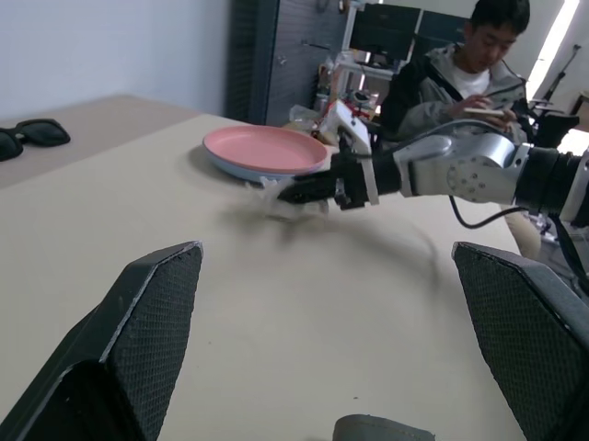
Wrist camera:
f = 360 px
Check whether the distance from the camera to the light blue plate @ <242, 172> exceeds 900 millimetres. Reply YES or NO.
NO
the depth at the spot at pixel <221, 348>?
255 millimetres
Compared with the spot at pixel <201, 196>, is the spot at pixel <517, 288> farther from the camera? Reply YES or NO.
NO
